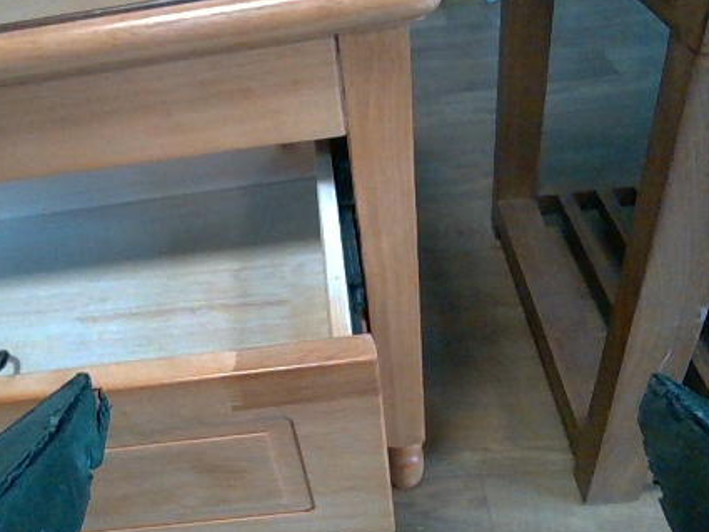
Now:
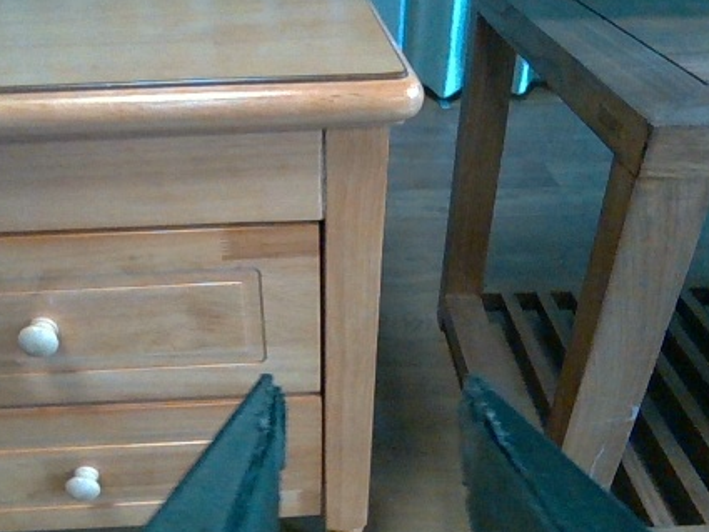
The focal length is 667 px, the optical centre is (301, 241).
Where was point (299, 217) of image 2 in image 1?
[321, 135]
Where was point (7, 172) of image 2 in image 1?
[11, 117]
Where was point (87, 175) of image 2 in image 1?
[93, 112]
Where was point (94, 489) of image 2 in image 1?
hidden
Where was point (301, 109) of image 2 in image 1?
[307, 15]
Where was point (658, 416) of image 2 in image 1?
out of view
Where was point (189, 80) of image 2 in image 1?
out of view
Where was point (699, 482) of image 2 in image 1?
out of view
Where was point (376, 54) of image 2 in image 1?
out of view
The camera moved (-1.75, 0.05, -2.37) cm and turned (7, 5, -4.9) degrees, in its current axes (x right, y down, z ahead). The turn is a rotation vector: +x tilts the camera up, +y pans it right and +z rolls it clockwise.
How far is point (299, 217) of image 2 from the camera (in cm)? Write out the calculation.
Same point in image 1: (321, 135)
Lens distortion: small
With the camera's turn undone = (321, 135) rotated by (-7, -5, 4.9) degrees = (268, 217)
Shift in x = 268 - 299 = -31 px
Pixels from centre = 268 - 301 = -33 px
Depth = (focal length * move right - pixels from centre * move ahead) / shift = (667 * (-1.75) - (-33) * (-2.37)) / (-31) = (-1167.25 - 78.21) / (-31) = -1245.46 / (-31) = 40.2 cm
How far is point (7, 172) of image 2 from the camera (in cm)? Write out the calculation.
Same point in image 1: (11, 117)
Lens distortion: small
With the camera's turn undone = (11, 117) rotated by (-7, -5, 4.9) degrees = (-46, 169)
Shift in x = -46 - 7 = -53 px
Pixels from centre = -46 - 301 = -347 px
Depth = (focal length * move right - pixels from centre * move ahead) / shift = (667 * (-1.75) - (-347) * (-2.37)) / (-53) = (-1167.25 - 822.39) / (-53) = -1989.64 / (-53) = 37.5 cm
